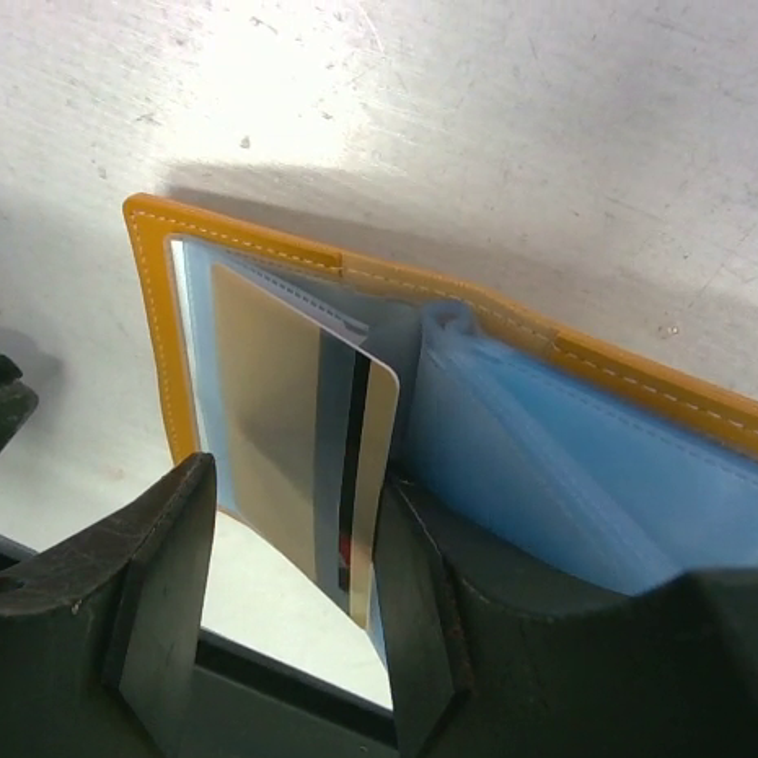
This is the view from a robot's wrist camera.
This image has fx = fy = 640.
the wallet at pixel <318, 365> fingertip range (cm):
3.6
